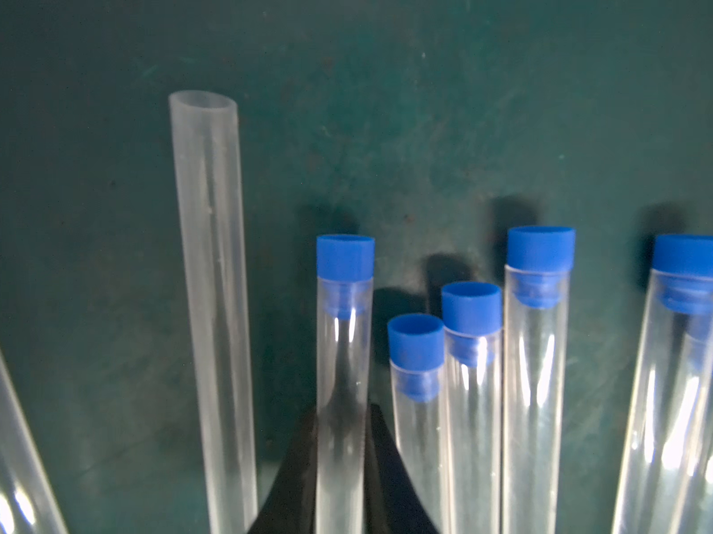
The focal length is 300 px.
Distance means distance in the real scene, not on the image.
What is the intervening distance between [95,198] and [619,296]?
0.491ft

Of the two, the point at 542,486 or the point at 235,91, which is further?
the point at 542,486

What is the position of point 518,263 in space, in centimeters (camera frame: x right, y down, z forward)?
(4.3, -0.1, 8.2)

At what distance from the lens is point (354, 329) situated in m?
0.080

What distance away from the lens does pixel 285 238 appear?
80mm

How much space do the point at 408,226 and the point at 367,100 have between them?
0.032 m

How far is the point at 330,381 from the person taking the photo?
0.083 meters

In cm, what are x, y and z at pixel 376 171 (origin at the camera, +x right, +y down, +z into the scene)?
(0.5, -2.4, 8.0)

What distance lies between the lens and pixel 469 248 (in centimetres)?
8.7

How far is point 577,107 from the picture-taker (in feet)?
0.270

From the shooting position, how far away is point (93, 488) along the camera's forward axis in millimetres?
88

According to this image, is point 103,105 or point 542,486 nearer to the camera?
point 103,105

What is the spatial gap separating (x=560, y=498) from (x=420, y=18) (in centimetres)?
14.5

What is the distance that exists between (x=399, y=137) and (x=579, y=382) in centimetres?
9.1

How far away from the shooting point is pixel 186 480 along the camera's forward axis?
0.298 ft

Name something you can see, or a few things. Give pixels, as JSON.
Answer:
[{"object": "blue stopper", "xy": [344, 256]}]

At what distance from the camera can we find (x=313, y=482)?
63mm
